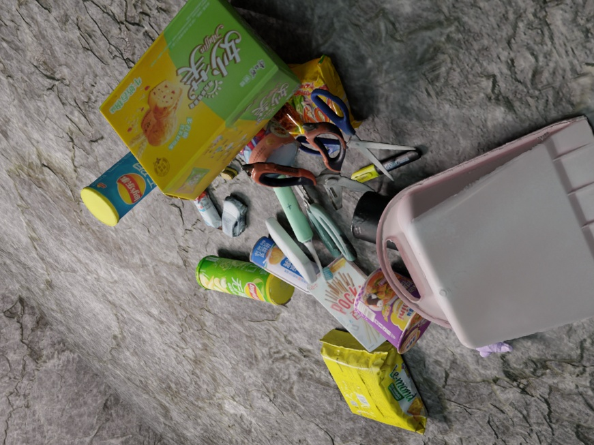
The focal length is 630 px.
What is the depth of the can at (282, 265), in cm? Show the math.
Opposite edges: (251, 249), (309, 284)
Physical span across the line of sight ~ 11.8 cm
Apparent span = sqrt((309 - 251)**2 + (284 - 249)**2) = 68 px
Distance = focal length * physical span / apparent span = 630 * 11.8 / 68 = 109.3 cm
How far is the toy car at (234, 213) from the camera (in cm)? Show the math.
Opposite edges: (235, 197), (231, 237)
Physical span across the line of sight ~ 7.2 cm
Apparent span = sqrt((235 - 231)**2 + (237 - 197)**2) = 40 px
Distance = focal length * physical span / apparent span = 630 * 7.2 / 40 = 113.4 cm
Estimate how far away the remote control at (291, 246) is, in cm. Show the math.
Opposite edges: (267, 218), (316, 280)
Physical span across the line of sight ~ 12.9 cm
Apparent span = sqrt((316 - 267)**2 + (280 - 218)**2) = 79 px
Distance = focal length * physical span / apparent span = 630 * 12.9 / 79 = 102.9 cm
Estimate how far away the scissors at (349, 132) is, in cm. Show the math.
Opposite edges: (310, 94), (412, 161)
Physical span across the line of sight ~ 15.2 cm
Apparent span = sqrt((412 - 310)**2 + (161 - 94)**2) = 122 px
Distance = focal length * physical span / apparent span = 630 * 15.2 / 122 = 78.5 cm
